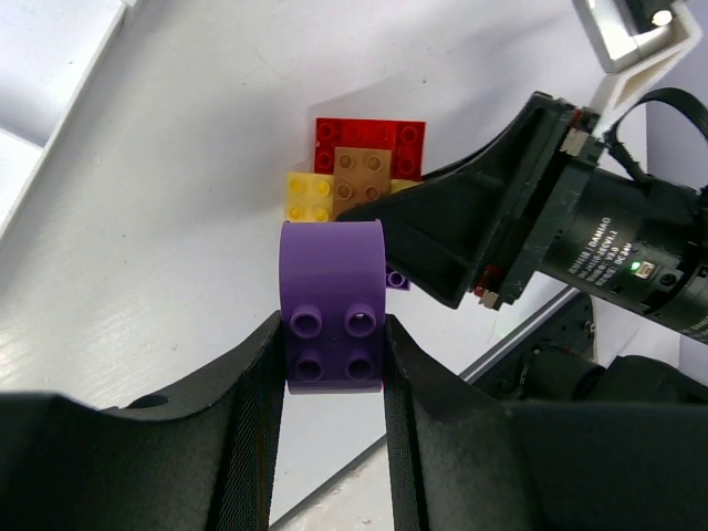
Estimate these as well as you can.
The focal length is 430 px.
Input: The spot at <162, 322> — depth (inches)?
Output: 9.6
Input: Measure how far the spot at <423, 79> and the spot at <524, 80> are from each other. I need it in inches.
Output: 4.1
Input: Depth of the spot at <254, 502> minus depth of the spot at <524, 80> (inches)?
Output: -9.8
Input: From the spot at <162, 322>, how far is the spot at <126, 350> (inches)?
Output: 0.9
